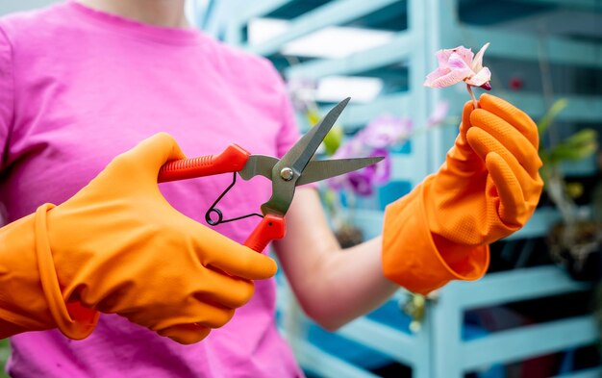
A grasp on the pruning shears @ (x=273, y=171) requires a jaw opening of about 6.3 centimetres.
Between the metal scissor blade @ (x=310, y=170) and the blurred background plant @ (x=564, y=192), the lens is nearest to the metal scissor blade.
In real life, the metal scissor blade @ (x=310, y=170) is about 10.9 centimetres long.
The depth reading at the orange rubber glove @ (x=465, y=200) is 70.4 centimetres.
